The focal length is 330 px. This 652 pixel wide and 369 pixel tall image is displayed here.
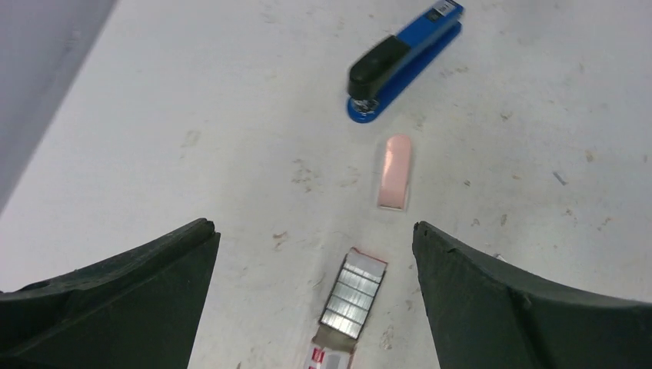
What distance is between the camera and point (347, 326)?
0.291m

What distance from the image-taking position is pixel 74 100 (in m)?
0.432

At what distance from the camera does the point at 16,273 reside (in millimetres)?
376

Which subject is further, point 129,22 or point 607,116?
point 129,22

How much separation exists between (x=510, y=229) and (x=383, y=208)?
4.48 inches

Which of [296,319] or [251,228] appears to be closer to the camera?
[296,319]

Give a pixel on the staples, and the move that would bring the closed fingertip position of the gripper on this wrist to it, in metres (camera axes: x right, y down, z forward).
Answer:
(354, 295), offset (0.033, 0.079, 0.148)

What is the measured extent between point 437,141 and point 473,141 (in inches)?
1.30

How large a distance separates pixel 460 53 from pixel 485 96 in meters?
0.056

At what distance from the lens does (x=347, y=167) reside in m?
0.338

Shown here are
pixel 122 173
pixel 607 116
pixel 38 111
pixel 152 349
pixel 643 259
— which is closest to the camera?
pixel 152 349

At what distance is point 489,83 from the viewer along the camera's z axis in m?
0.334

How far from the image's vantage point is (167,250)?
0.341 feet

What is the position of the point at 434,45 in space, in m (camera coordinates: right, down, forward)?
(0.114, -0.149, 0.344)

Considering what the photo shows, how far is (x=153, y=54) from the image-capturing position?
0.428 m

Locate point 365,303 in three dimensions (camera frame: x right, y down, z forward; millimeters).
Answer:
(37, 101, 293)

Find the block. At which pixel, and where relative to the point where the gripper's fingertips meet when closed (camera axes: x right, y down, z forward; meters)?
[394, 173], offset (0.072, -0.032, 0.172)

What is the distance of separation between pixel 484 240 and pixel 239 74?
0.319 meters

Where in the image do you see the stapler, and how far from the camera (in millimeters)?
[400,58], 298 millimeters

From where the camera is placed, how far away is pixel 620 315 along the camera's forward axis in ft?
0.143
